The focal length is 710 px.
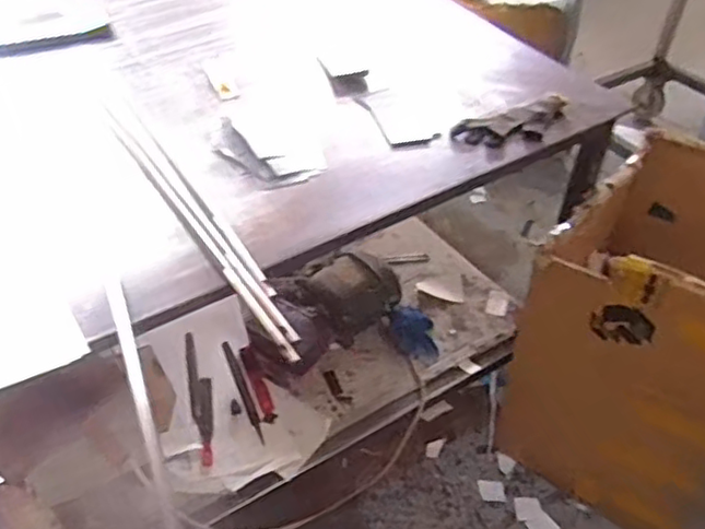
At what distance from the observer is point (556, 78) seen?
1432 mm

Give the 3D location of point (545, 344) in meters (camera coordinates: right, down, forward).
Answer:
(0.398, 0.171, 1.480)

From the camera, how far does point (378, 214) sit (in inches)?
43.32

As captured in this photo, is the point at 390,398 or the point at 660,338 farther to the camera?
the point at 390,398

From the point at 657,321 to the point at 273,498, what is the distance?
2.742ft

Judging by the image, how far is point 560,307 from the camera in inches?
54.73

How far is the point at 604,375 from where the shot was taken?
140.7 centimetres

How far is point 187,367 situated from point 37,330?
72.9cm

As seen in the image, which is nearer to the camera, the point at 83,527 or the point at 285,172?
the point at 285,172

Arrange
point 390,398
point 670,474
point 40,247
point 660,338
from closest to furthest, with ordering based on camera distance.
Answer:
point 40,247 → point 660,338 → point 670,474 → point 390,398

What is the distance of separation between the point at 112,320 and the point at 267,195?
0.32m

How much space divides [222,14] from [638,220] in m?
1.04

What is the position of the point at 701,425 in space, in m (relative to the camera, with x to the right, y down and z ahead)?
(0.634, 0.298, 1.308)

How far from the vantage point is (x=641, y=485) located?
1520 millimetres

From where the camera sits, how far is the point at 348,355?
1641 millimetres

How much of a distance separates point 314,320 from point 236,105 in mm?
558

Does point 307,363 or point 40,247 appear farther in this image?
point 307,363

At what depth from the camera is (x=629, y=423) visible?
1440 millimetres

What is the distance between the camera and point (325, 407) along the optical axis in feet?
5.06

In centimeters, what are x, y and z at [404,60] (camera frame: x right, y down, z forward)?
(10.3, -40.7, 146.9)

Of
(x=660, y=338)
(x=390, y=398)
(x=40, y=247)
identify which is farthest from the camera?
(x=390, y=398)

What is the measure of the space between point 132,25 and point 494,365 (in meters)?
1.10

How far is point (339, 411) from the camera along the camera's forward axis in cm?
153.5
